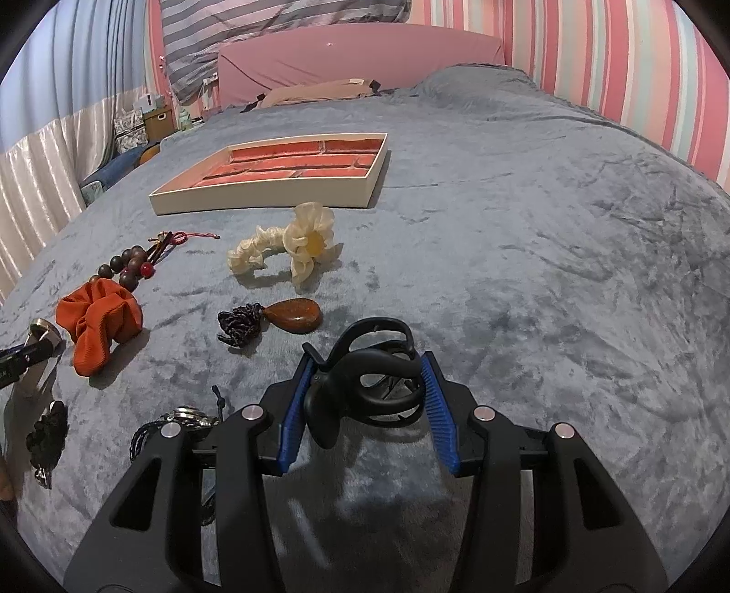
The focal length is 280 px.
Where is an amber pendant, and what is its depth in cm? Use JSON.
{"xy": [297, 315], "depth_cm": 17.6}
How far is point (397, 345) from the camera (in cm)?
11.6
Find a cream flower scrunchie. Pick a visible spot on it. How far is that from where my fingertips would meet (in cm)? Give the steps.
Where the fingertips would meet: pixel (367, 368), depth ~ 12.9 cm
Cream flower scrunchie: pixel (308, 237), depth ~ 19.6 cm
Forward = object depth - fingertip depth = 19.6 - 12.9 = 6.7 cm
Right of the fingertips ~ -4.2 cm
Down from the fingertips ~ -7.4 cm
Distance = sqrt(forward**2 + right**2 + down**2) = sqrt(6.7**2 + (-4.2)**2 + (-7.4)**2) = 10.8 cm
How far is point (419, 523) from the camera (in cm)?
9.4
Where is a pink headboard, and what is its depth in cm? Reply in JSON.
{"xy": [396, 54], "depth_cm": 134.5}
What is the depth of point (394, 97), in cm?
123.1
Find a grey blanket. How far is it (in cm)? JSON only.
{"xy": [543, 247], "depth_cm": 23.1}
